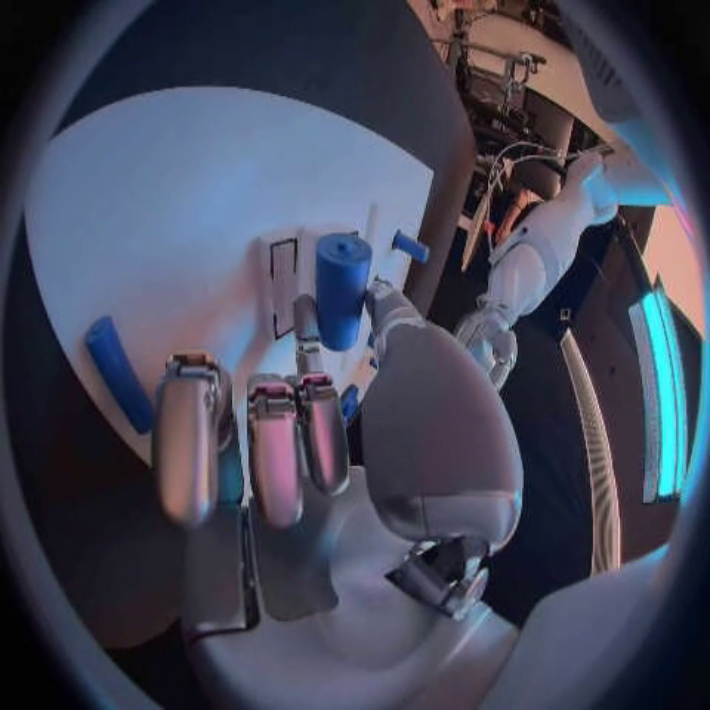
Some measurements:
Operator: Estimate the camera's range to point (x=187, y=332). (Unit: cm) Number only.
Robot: 8.8
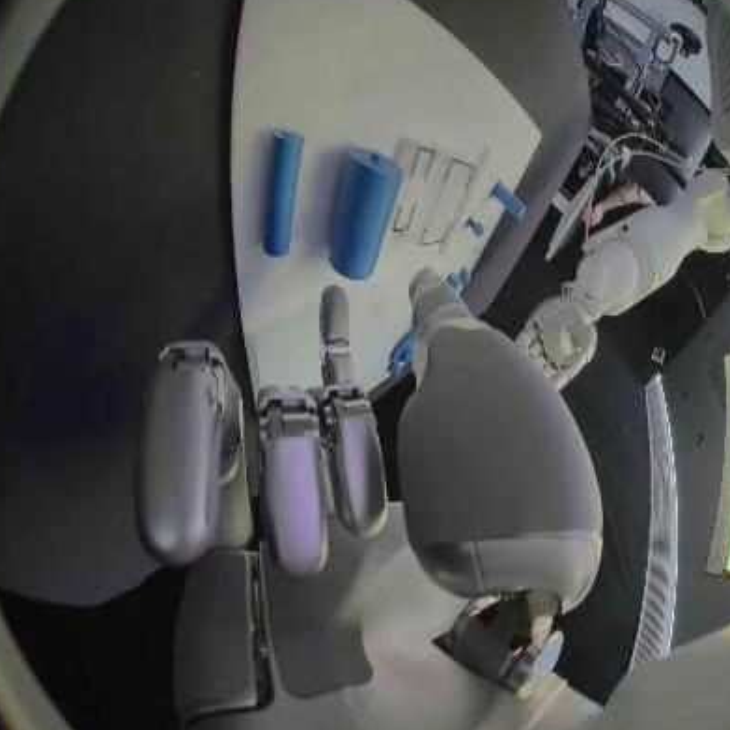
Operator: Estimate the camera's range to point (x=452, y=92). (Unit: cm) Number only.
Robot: 13.3
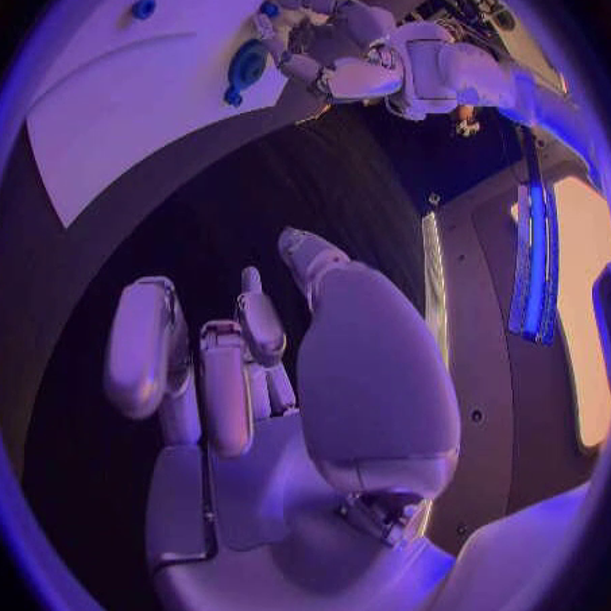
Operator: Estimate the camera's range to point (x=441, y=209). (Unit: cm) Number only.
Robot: 223.8
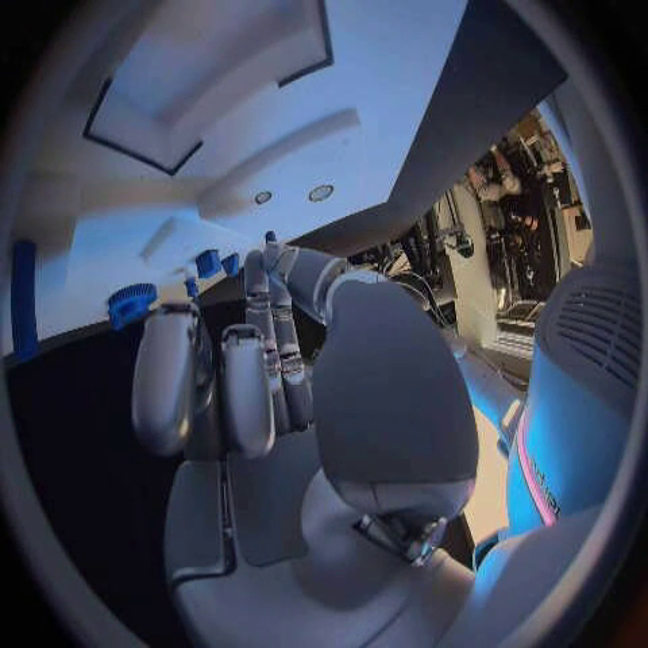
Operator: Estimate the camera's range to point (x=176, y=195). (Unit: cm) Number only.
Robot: 7.7
